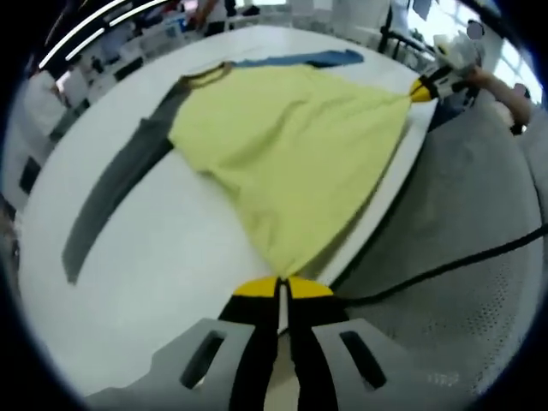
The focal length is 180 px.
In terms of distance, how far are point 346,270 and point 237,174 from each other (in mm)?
154

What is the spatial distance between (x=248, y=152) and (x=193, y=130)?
104mm

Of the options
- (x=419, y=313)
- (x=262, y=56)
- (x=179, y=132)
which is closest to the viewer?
(x=419, y=313)

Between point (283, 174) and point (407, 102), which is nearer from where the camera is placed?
point (283, 174)

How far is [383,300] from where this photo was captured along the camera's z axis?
0.143 m

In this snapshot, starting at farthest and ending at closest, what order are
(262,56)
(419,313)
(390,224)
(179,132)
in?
(262,56), (179,132), (390,224), (419,313)

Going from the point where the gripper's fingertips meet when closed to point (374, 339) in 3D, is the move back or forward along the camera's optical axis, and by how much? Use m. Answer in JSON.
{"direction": "back", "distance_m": 0.078}

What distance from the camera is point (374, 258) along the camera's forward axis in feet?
0.575

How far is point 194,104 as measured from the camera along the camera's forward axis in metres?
0.271

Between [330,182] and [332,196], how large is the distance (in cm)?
1.7

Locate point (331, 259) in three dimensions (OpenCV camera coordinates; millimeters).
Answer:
(46, 54, 158)

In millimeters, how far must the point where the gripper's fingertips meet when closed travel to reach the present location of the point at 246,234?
58

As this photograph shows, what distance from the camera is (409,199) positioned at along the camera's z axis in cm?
21.3

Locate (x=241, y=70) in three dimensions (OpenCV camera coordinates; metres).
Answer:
(-0.095, -0.306, 0.339)

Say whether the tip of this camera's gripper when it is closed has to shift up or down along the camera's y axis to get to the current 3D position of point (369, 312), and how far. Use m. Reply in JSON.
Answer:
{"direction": "down", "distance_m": 0.057}

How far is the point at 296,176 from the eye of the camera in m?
0.188

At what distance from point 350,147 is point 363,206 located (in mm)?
79

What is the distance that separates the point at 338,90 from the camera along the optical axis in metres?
0.294

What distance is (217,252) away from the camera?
160 millimetres

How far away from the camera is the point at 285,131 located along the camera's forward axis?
0.230 m

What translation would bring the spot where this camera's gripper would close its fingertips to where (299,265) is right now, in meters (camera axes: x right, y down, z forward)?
(0.016, -0.002, 0.007)

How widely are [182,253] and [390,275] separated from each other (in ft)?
0.712

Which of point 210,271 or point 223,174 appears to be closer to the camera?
point 210,271

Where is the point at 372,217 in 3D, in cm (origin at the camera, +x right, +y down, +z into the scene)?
(9.7, 1.7, 17.8)

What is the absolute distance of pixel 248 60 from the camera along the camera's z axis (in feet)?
1.206

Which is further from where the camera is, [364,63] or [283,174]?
[364,63]

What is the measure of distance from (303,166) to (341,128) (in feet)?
0.320
